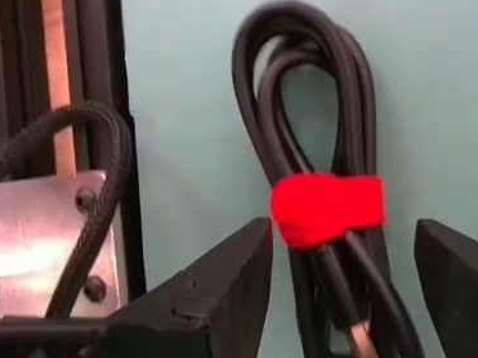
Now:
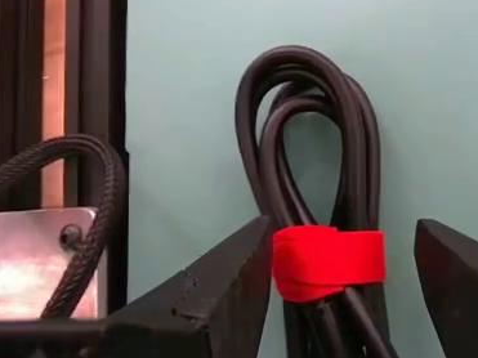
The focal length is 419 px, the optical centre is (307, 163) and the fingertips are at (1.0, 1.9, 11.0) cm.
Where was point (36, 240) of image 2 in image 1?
[54, 205]
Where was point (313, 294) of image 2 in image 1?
[315, 238]
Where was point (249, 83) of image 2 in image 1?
[244, 37]
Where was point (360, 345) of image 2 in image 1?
[362, 283]
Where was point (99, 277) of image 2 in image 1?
[115, 235]
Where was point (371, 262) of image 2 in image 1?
[370, 204]
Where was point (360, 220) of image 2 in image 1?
[358, 166]
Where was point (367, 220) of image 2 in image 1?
[365, 165]
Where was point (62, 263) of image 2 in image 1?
[78, 225]
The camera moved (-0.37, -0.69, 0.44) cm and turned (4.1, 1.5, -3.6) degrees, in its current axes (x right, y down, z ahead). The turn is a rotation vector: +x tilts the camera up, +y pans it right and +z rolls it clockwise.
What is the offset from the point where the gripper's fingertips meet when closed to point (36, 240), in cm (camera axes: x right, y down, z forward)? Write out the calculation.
Match in image 1: (54, 205)
Lens distortion: small
Without the rotation = (54, 205) rotated by (-4.1, -1.5, 3.6) degrees = (33, 220)
Shift in y = 220 - 240 = -20 px
Pixels from centre = 220 - 163 = 57 px
Depth = (focal length × move down - pixels from centre × move ahead) / shift = (419 × (-0.69) - 57 × 0.44) / (-20) = (-289.11 - 25.08) / (-20) = -314.19 / (-20) = 15.7 cm
Right of the camera = (x - centre x) × depth / focal length = (36 - 307) × 15.7 / 419 = -10.2 cm
Down from the camera = (y - centre y) × depth / focal length = (240 - 163) × 15.7 / 419 = 2.9 cm
From the fingertips = (right, down, depth) - fingertips = (-10.2, 2.9, 15.7) - (1.0, 1.9, 11.0) = (-11.2, 1.0, 4.7) cm
If I closed now, would that point be between the fingertips? no
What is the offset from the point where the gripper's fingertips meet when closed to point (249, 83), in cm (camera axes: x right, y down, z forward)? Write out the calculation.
Match in image 1: (244, 37)
Lens distortion: small
Without the rotation = (244, 37) rotated by (-4.1, -1.5, 3.6) degrees = (241, 65)
Shift in y = 65 - 83 = -18 px
Pixels from centre = 65 - 163 = -98 px
Depth = (focal length × move down - pixels from centre × move ahead) / shift = (419 × (-0.69) - (-98) × 0.44) / (-18) = (-289.11 - (-43.12)) / (-18) = -245.99 / (-18) = 13.7 cm
Right of the camera = (x - centre x) × depth / focal length = (249 - 307) × 13.7 / 419 = -1.9 cm
Down from the camera = (y - centre y) × depth / focal length = (83 - 163) × 13.7 / 419 = -2.6 cm
From the fingertips = (right, down, depth) - fingertips = (-1.9, -2.6, 13.7) - (1.0, 1.9, 11.0) = (-2.9, -4.5, 2.7) cm
If I closed now, would that point be between the fingertips? no
